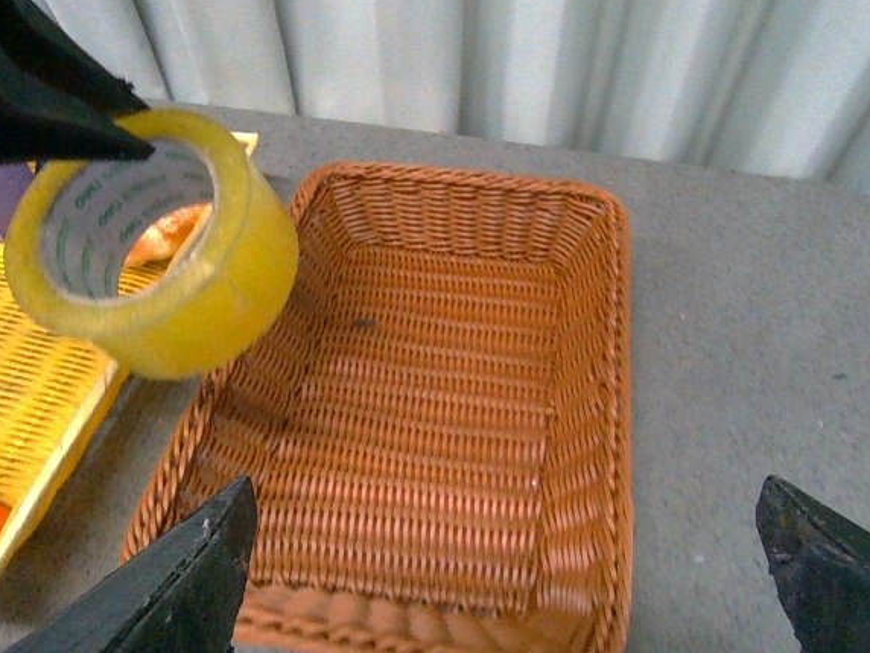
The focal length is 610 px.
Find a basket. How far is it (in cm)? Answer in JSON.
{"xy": [426, 417], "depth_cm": 39.2}
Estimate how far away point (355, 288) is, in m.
0.462
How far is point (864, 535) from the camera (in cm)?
8.5
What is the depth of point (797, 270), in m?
0.504
